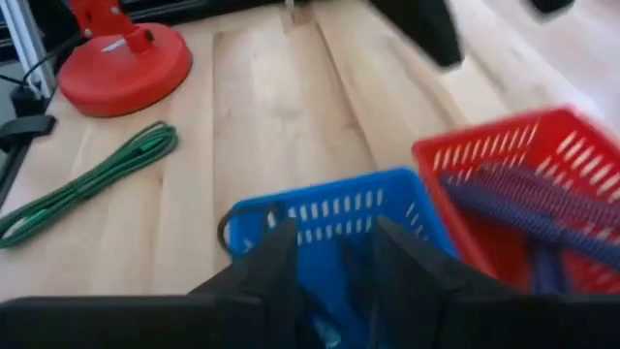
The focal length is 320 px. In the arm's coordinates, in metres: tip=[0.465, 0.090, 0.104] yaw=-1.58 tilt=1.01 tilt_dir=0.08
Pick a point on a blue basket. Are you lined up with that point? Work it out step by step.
Blue basket: at (334, 208)
Spot straight below the gripper: (346, 308)
Gap right in the picture: about -0.003 m
Gap up in the picture: about 0.054 m
Picture right, in the arm's axes = (cos(yaw), sin(yaw)) = (cos(-1.58), sin(-1.58)) = (-0.009, -1.000)
Picture up, in the arm's axes = (-sin(yaw), cos(yaw)) = (1.000, -0.009)
Move = gap right * picture right + gap up * picture up = -0.003 * (-0.009, -1.000) + 0.054 * (1.000, -0.009) = (0.054, 0.003) m
New position = tip + move = (0.465, 0.090) + (0.054, 0.003) = (0.519, 0.093) m
Distance to move = sqrt(0.054^2 + 0.003^2) = 0.054 m
Lined up (within 0.02 m)? 0.054 >= 0.02, so no
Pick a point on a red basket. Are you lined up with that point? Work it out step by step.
Red basket: at (545, 140)
Spot straight below the gripper: (346, 308)
Gap right in the picture: about 0.144 m
Gap up in the picture: about 0.100 m
Picture right, in the arm's axes = (cos(yaw), sin(yaw)) = (cos(-1.58), sin(-1.58)) = (-0.009, -1.000)
Picture up, in the arm's axes = (-sin(yaw), cos(yaw)) = (1.000, -0.009)
Move = gap right * picture right + gap up * picture up = 0.144 * (-0.009, -1.000) + 0.100 * (1.000, -0.009) = (0.099, -0.145) m
New position = tip + move = (0.465, 0.090) + (0.099, -0.145) = (0.564, -0.055) m
Distance to move = sqrt(0.099^2 + (-0.145)^2) = 0.176 m
Lined up (within 0.02 m)? 0.176 >= 0.02, so no
